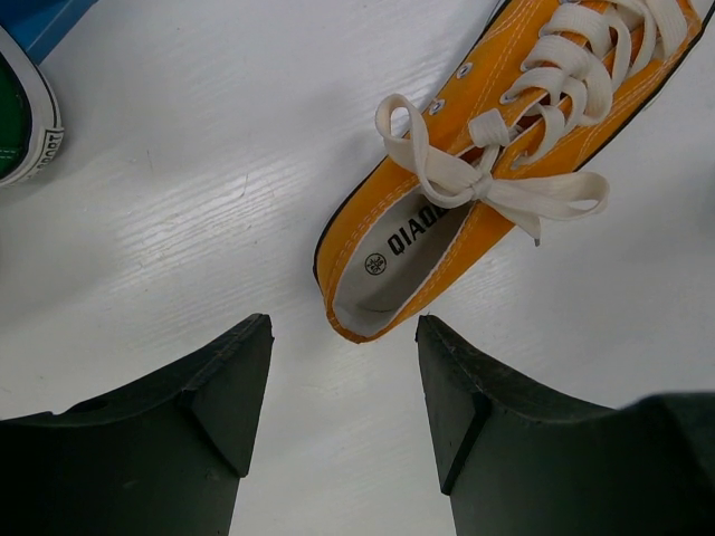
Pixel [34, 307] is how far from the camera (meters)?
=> 0.233 m
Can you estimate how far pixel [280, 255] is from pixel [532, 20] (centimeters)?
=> 15.6 cm
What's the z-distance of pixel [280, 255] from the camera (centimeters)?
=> 23.4 cm
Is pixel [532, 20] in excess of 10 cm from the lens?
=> Yep
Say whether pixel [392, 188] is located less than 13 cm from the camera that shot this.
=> Nope
